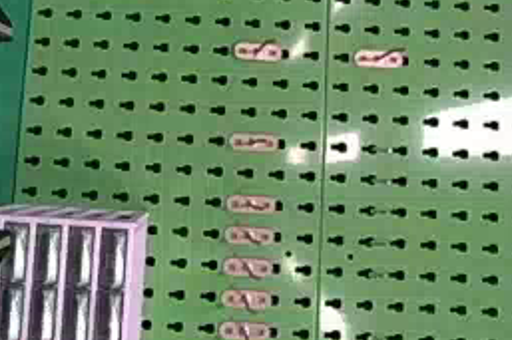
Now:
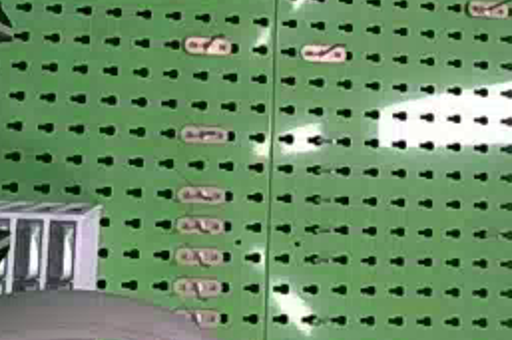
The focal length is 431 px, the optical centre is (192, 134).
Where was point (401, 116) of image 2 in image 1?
[462, 124]
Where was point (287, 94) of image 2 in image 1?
[340, 101]
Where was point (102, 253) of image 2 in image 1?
[149, 261]
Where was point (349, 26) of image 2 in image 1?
[406, 30]
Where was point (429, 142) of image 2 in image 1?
[493, 151]
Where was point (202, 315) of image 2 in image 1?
[250, 328]
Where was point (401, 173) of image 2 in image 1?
[463, 185]
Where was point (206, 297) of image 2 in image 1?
[255, 309]
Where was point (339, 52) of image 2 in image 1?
[395, 57]
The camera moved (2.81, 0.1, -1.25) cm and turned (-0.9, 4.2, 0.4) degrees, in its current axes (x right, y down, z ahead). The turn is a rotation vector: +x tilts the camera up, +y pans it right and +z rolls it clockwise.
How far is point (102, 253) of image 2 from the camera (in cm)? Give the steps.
Match in image 1: (149, 261)
Lens distortion: small
Without the rotation = (149, 261) rotated by (0.9, -4.2, -0.4) degrees = (118, 255)
Parallax in x = 118 − 102 = 16 px
Pixels from centre = 118 − 192 = -74 px
Depth = (focal length × move right − pixels from centre × move ahead) ÷ parallax = (431 × 2.81 − (-74) × (-1.25)) ÷ 16 = (1211.11 − 92.5) ÷ 16 = 1118.61 ÷ 16 = 69.9 cm
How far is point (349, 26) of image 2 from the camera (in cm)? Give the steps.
Match in image 1: (406, 30)
Lens distortion: small
Without the rotation = (406, 30) rotated by (0.9, -4.2, -0.4) degrees = (368, 25)
Parallax in x = 368 − 349 = 19 px
Pixels from centre = 368 − 192 = 176 px
Depth = (focal length × move right − pixels from centre × move ahead) ÷ parallax = (431 × 2.81 − 176 × (-1.25)) ÷ 19 = (1211.11 − (-220)) ÷ 19 = 1431.11 ÷ 19 = 75.3 cm
